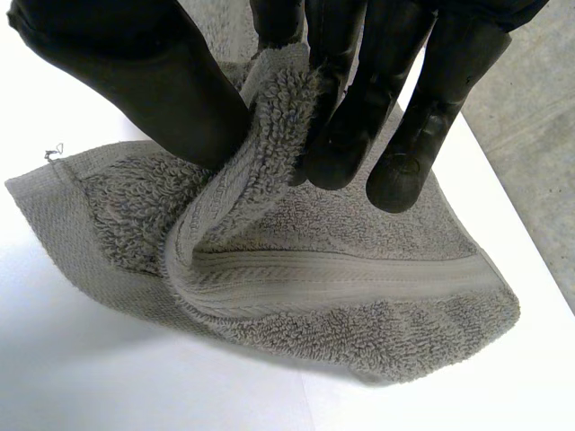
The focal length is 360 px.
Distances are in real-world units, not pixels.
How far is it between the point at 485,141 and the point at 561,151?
113 mm

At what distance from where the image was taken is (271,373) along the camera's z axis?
16.8 centimetres

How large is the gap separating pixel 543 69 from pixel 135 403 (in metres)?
0.705

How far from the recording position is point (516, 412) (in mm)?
290

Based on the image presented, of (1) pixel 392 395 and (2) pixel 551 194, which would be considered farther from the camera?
(2) pixel 551 194

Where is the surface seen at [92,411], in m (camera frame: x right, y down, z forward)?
(-0.069, 0.071, 0.125)

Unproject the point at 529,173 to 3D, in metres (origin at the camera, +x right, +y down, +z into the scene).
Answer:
(0.399, -0.063, 0.570)

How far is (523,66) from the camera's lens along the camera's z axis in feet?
1.910

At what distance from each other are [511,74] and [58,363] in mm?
722

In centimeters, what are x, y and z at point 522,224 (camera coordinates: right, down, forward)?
(38.4, 2.0, 56.6)

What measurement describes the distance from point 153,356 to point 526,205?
24.57 inches

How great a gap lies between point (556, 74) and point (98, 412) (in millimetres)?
709

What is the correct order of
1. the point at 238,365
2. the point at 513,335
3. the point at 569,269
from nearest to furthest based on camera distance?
the point at 238,365
the point at 513,335
the point at 569,269

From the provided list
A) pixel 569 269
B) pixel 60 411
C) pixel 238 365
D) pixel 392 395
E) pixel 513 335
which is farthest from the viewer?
pixel 569 269

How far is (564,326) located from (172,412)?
0.541m

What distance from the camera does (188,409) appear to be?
0.142 m

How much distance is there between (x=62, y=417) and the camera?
12.0 centimetres

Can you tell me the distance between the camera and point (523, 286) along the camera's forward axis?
0.457 m

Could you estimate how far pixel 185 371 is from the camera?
5.84 inches

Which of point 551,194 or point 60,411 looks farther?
point 551,194

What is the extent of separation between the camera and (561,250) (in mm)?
535

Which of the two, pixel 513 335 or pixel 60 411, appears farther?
pixel 513 335

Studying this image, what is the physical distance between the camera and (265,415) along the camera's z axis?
0.158 m
